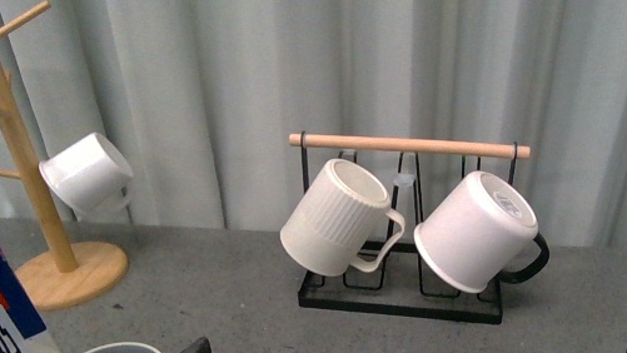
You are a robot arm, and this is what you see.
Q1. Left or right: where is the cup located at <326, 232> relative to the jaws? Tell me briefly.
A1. To line up with the cup located at <326, 232>, the gripper must shift left.

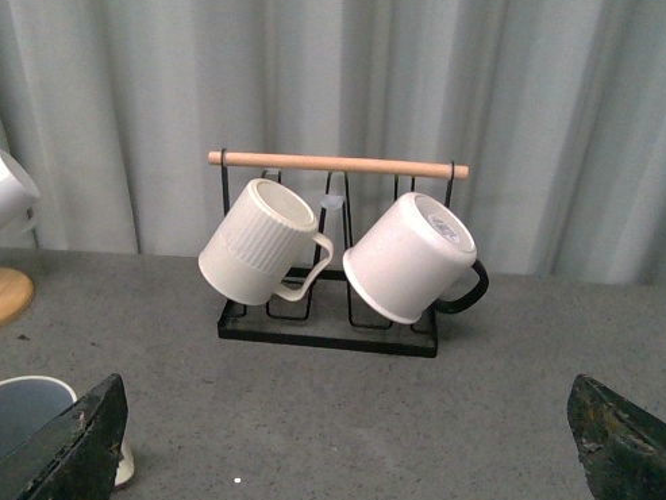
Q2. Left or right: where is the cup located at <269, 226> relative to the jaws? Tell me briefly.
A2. To line up with the cup located at <269, 226>, the gripper must shift left.

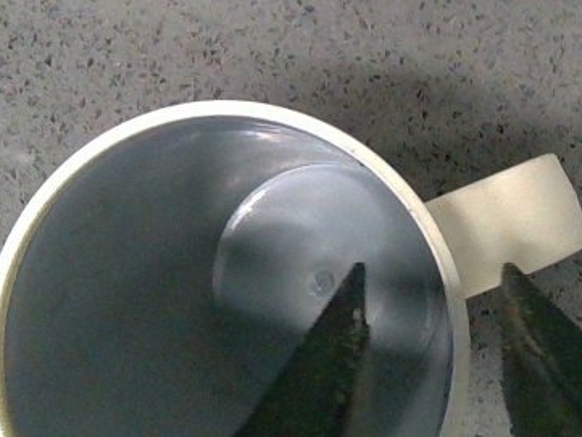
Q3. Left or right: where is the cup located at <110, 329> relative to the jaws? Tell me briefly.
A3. To line up with the cup located at <110, 329>, the gripper must shift left.

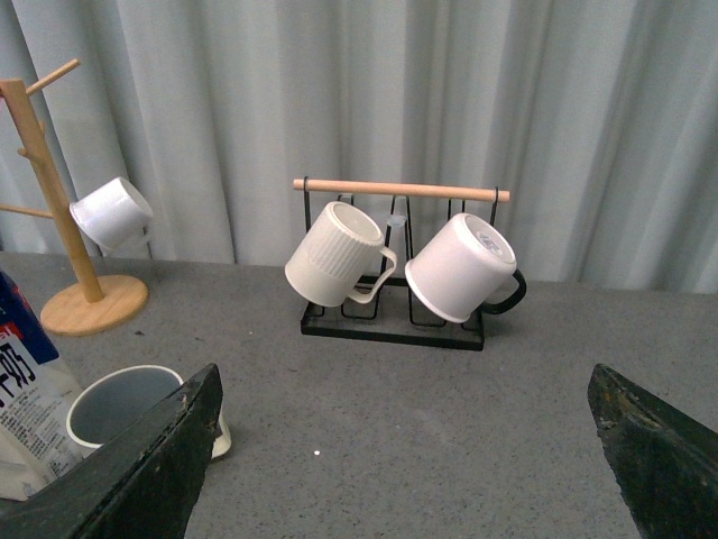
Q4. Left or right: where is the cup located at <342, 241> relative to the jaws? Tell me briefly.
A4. To line up with the cup located at <342, 241>, the gripper must shift left.

